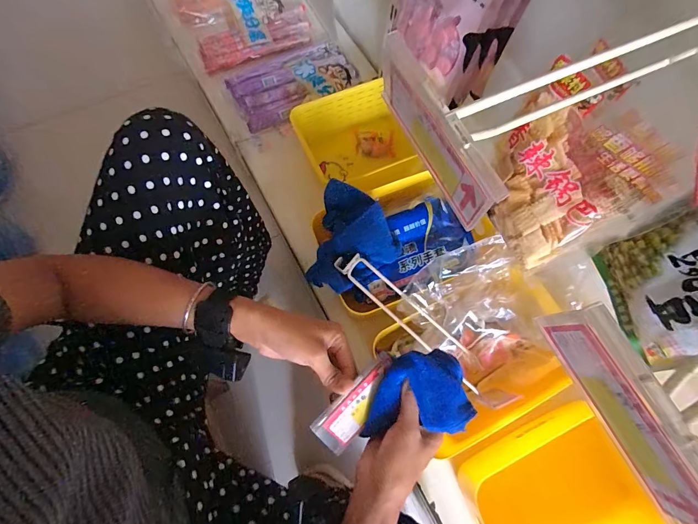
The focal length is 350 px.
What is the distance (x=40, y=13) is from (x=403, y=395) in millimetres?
1695

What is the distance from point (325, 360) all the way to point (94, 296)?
0.229 meters

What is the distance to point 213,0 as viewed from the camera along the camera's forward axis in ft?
2.766

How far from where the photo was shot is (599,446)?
0.724 meters

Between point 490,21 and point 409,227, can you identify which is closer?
point 490,21

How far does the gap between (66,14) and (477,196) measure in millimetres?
1659

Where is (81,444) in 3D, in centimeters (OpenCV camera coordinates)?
(-17.2, 11.7, 22.3)

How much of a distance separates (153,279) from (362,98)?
1.903ft

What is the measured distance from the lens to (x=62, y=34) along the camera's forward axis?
120.5 cm

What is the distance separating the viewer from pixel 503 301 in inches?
21.13

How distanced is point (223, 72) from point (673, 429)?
3.162 ft

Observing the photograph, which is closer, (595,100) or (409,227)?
(595,100)

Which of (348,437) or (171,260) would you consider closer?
(348,437)

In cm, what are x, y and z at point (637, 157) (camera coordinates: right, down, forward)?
(23.1, -8.4, 27.9)

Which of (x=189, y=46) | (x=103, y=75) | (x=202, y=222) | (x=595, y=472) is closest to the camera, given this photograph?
(x=202, y=222)

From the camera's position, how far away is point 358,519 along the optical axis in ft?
0.990

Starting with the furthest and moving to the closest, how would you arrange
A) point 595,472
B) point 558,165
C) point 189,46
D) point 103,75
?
1. point 103,75
2. point 189,46
3. point 595,472
4. point 558,165

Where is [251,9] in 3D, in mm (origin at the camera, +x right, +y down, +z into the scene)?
(-237, -611, 843)

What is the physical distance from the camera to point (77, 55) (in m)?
1.253

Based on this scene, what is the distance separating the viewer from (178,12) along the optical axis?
2.757 feet

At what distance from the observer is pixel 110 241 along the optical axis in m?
0.381

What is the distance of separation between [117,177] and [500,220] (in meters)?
0.435

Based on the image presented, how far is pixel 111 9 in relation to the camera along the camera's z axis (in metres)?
1.179
